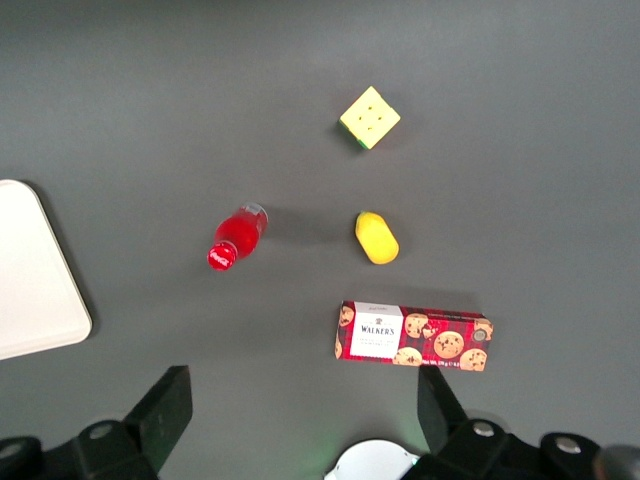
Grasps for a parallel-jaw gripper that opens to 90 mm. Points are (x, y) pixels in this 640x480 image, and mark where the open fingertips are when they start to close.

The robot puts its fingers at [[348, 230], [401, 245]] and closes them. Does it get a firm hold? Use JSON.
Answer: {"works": true}

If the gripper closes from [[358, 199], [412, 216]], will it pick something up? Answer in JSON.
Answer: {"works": false, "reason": "misses"}

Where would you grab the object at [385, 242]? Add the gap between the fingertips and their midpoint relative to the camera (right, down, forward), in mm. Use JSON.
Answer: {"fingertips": [[355, 247], [393, 224]], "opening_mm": 66, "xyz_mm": [74, -7, 577]}

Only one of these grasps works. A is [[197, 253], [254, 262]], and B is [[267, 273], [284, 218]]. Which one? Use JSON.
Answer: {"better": "A", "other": "misses"}

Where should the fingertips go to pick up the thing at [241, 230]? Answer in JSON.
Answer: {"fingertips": [[199, 231], [256, 261]]}

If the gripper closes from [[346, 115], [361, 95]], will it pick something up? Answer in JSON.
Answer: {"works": false, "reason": "too_narrow"}

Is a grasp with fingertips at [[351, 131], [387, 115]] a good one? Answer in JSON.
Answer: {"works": false, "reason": "too_narrow"}

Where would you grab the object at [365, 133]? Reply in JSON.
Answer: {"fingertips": [[347, 98], [386, 139]]}

